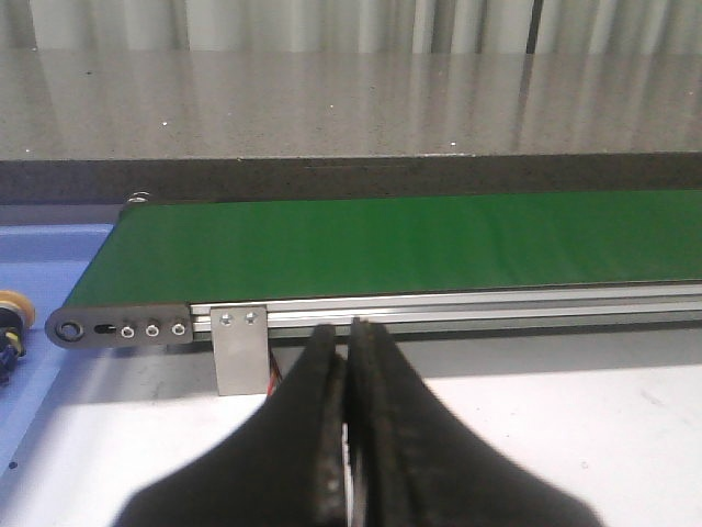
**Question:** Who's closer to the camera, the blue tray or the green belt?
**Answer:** The green belt, it seems.

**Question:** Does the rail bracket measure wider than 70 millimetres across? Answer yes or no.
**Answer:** No

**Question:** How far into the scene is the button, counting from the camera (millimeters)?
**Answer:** The depth is 379 millimetres.

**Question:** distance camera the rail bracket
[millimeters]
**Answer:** About 338 millimetres.

